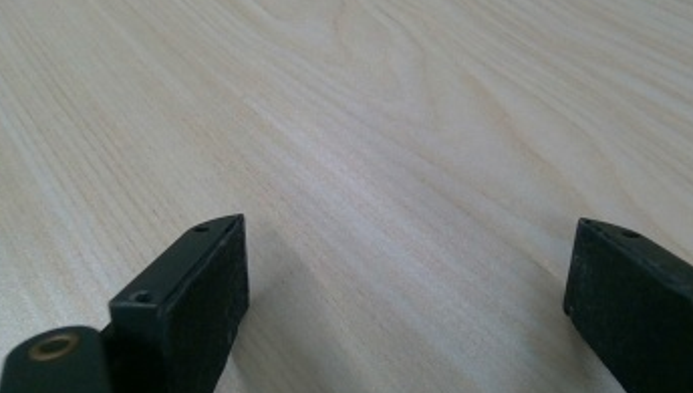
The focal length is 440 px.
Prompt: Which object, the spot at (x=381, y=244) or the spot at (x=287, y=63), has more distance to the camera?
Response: the spot at (x=287, y=63)

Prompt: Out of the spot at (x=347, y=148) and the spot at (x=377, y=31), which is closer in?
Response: the spot at (x=347, y=148)

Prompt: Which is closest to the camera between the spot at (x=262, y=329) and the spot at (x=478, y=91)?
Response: the spot at (x=262, y=329)

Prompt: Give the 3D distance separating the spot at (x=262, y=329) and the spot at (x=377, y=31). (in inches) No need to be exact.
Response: 4 inches

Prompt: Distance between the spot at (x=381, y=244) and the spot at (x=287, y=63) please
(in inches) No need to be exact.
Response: 3 inches

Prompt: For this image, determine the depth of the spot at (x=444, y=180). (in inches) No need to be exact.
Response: 5 inches

